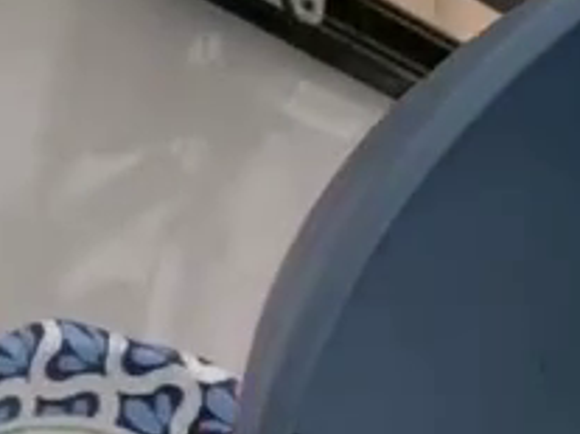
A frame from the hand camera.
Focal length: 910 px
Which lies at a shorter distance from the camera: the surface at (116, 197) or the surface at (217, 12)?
the surface at (116, 197)

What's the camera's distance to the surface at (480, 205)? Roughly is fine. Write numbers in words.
thirteen centimetres

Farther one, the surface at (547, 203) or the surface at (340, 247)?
the surface at (547, 203)

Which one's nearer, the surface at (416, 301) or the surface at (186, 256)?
the surface at (416, 301)

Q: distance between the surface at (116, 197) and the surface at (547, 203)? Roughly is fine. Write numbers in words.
thirty-three centimetres

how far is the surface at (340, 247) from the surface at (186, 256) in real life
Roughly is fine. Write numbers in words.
thirty-six centimetres

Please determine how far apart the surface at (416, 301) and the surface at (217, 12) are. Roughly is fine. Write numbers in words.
forty-nine centimetres

